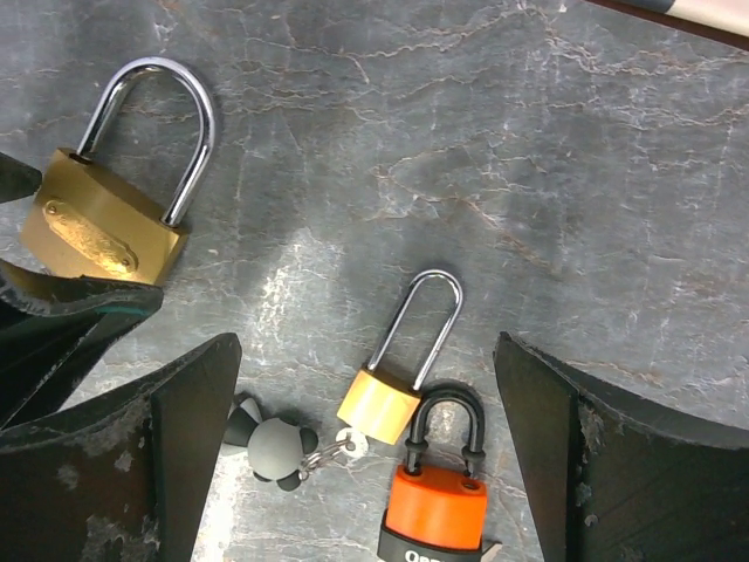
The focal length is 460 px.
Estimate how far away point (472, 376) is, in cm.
20.1
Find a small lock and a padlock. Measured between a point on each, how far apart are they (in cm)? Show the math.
Small lock: at (433, 520), depth ~ 19.7 cm
Padlock: at (91, 227), depth ~ 19.7 cm
Gap across the image ~ 19.5 cm
Depth gap = 19.7 - 19.7 = 0.0 cm
Total distance = sqrt(gap across the image**2 + depth gap**2) = sqrt(19.5**2 + 0.0**2) = 19.5 cm
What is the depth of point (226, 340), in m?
0.14
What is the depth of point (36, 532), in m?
0.06
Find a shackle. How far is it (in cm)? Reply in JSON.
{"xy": [138, 69], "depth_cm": 19.3}
